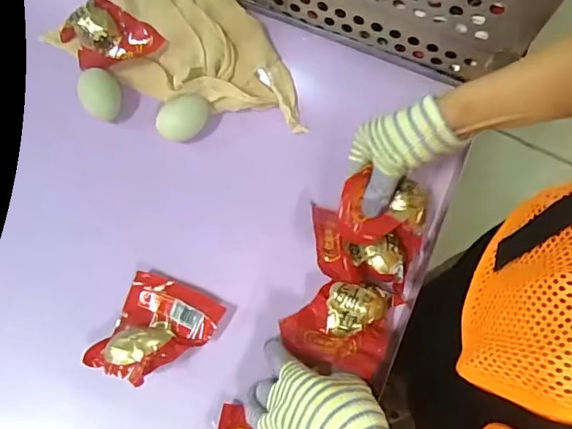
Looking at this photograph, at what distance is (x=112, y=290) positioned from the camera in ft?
1.699

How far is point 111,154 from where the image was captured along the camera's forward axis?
566 mm

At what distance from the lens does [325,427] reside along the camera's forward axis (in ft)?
1.209

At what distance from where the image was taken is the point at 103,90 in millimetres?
546

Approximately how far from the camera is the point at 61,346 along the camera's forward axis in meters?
0.507

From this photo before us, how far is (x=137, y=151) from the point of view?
0.560 m

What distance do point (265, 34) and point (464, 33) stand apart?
208mm

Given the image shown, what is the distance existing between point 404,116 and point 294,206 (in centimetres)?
15.5

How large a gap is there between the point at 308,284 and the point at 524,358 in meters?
0.214

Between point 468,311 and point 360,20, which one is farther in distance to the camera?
point 360,20

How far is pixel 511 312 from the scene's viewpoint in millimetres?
387

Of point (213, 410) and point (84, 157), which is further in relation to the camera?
point (84, 157)

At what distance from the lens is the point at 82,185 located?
0.564 metres

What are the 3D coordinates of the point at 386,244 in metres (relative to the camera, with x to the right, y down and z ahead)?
(0.096, 0.028, 0.481)

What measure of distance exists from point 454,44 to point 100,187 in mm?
405

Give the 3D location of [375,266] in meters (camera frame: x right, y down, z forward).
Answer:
(0.085, 0.050, 0.480)

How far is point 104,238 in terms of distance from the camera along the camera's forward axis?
1.778ft

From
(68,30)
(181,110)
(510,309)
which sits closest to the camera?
(510,309)

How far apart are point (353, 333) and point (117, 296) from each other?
23.9 cm

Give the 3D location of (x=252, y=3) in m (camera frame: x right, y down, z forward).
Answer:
(-0.039, -0.245, 0.586)

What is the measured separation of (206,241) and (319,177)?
5.47 inches

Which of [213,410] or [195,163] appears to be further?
[195,163]

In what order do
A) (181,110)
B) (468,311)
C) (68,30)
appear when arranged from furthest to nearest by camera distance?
(68,30)
(181,110)
(468,311)
